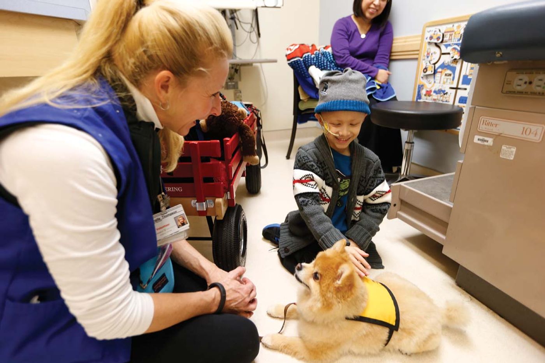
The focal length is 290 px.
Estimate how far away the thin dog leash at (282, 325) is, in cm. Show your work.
Opposite edges: (293, 302), (260, 342)
Real size ≈ 16.9 cm
Size in pixels = √((293 − 260)² + (342 − 302)²) = 52 px
Depth = focal length × real size / size in pixels = 290 × 16.9 / 52 = 94.2 cm
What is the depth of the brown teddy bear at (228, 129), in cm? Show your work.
Opposite edges: (199, 123), (259, 158)
Real size ≈ 27.0 cm
Size in pixels = √((259 − 199)² + (158 − 123)²) = 69 px
Depth = focal length × real size / size in pixels = 290 × 27.0 / 69 = 113.5 cm
